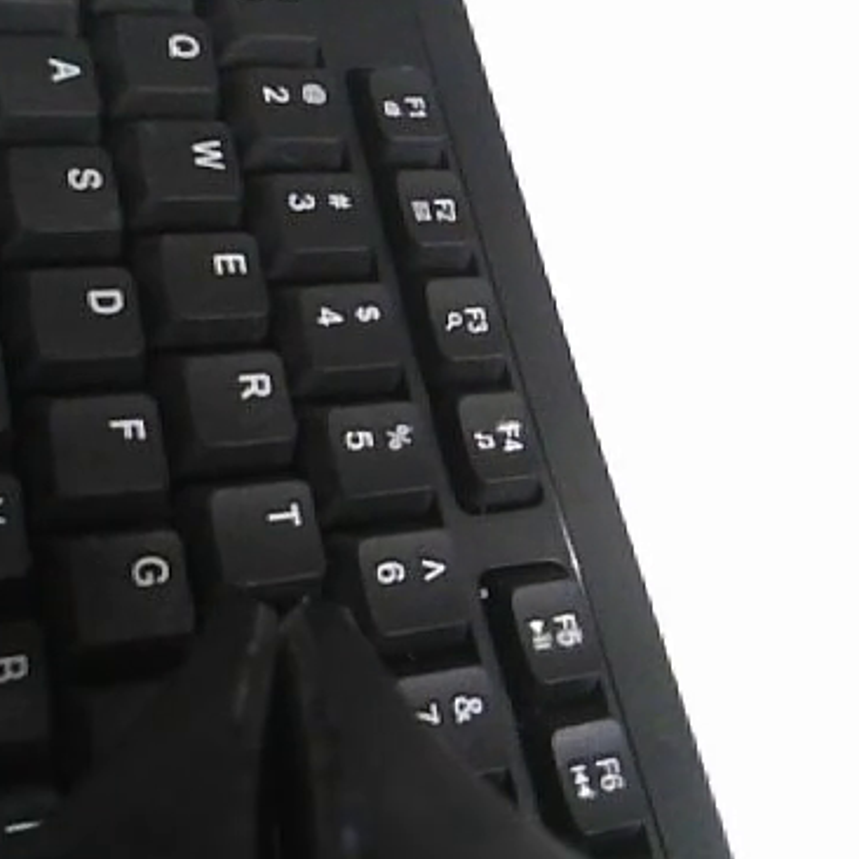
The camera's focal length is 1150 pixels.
**Q: how far are the fingertips from the keyboard at column 17, row 282 (centimeters)? Digits only.**
7.0

